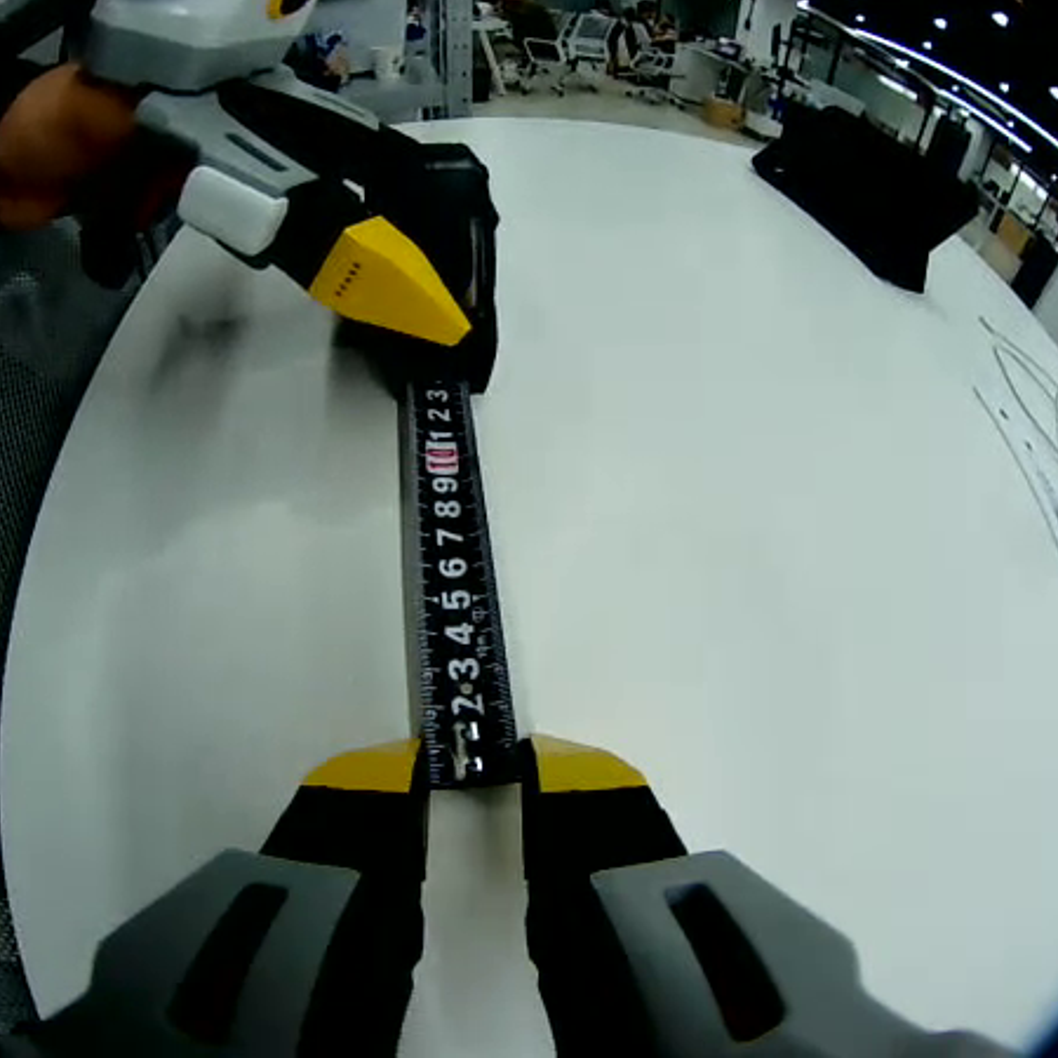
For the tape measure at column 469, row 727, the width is 24 mm.
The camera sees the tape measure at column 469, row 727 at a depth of 114 mm.
